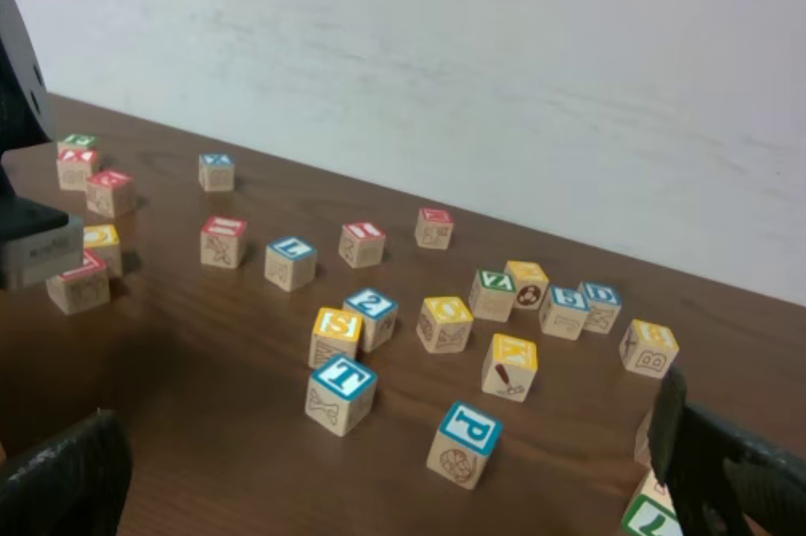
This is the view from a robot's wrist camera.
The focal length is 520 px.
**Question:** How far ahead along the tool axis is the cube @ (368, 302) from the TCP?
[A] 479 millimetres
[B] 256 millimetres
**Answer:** B

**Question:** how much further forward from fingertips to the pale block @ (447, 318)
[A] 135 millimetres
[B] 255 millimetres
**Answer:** B

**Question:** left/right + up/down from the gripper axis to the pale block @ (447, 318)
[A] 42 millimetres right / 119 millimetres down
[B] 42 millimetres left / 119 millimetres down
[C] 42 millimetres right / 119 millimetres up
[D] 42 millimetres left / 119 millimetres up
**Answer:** A

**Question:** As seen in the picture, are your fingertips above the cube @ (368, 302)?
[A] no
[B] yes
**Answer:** A

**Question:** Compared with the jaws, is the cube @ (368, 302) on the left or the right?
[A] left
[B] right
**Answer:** A

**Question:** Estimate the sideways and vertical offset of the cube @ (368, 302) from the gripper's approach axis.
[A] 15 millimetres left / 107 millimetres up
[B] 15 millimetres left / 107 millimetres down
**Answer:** B

